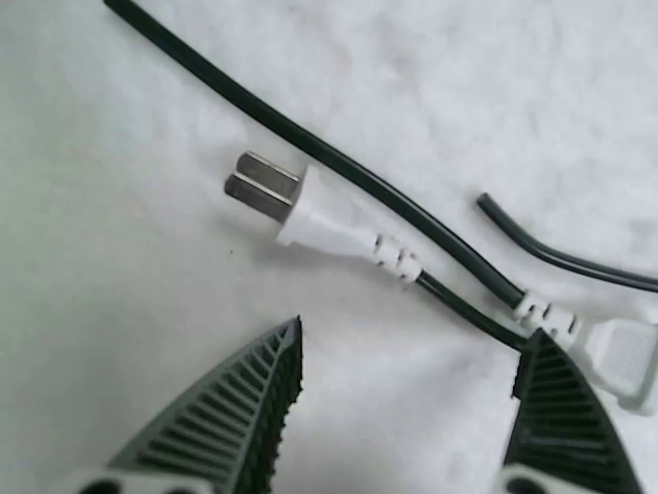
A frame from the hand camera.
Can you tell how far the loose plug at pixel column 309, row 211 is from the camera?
0.105 meters
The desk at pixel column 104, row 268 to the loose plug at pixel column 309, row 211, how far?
0.072 meters
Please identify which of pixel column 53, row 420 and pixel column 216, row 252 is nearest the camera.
pixel column 216, row 252
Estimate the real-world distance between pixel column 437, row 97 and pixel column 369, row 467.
0.112 meters
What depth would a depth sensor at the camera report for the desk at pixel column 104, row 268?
0.138 meters
